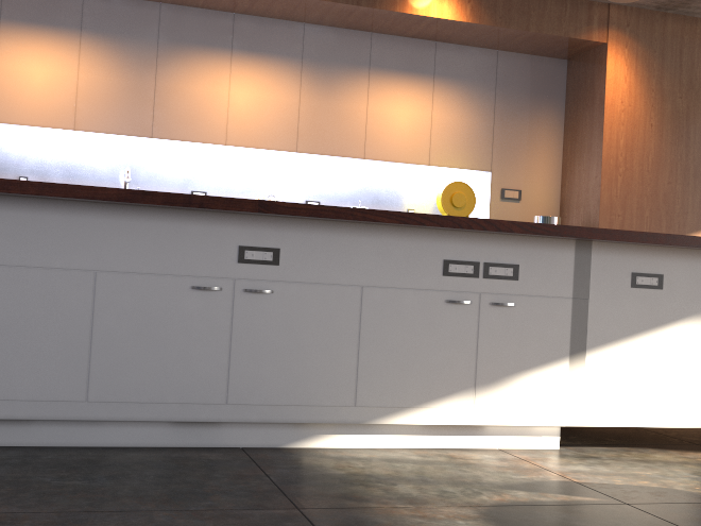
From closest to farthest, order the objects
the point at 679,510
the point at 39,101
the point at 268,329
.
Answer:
the point at 679,510 → the point at 268,329 → the point at 39,101

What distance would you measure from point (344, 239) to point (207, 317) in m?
0.62

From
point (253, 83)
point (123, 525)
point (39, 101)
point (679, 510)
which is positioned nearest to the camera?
point (123, 525)

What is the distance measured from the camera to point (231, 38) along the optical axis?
6.31 meters

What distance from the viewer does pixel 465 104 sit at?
267 inches

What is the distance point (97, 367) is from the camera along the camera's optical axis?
3491mm

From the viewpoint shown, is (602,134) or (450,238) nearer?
(450,238)

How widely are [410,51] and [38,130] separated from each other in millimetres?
2596

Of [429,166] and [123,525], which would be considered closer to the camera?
[123,525]

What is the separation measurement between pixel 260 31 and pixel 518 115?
1.99 m

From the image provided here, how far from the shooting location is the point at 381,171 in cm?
685

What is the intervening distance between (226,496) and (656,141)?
4.78 m

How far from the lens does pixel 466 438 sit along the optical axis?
3.97 m

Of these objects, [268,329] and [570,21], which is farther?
[570,21]

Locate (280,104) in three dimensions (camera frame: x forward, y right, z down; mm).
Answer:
(6405, -475, -1078)

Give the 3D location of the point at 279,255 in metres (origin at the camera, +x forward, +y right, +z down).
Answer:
(3.69, -0.28, -0.03)

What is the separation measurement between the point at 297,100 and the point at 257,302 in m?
3.05

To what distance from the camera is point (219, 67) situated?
6.29 metres

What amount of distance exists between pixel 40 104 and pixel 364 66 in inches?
85.8

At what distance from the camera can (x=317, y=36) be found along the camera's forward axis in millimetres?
6479

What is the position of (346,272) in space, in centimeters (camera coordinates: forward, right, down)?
(376, -1, 4)

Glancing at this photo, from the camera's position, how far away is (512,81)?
6.89 m

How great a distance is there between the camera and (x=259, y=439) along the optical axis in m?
3.72
